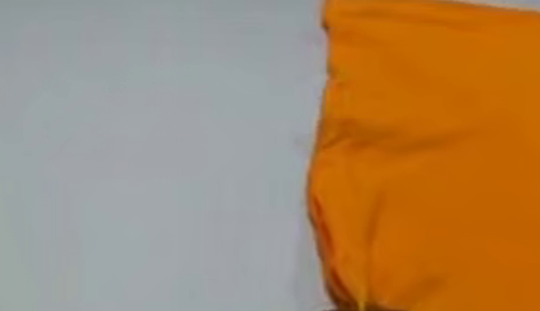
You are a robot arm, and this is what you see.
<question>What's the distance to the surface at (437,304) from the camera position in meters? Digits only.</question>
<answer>0.239</answer>
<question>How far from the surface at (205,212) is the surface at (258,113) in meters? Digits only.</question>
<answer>0.106</answer>
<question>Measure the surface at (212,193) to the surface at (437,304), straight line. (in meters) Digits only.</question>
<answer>0.121</answer>
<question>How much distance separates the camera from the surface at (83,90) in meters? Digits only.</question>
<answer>0.399</answer>
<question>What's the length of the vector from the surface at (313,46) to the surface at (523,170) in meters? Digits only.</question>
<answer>0.207</answer>
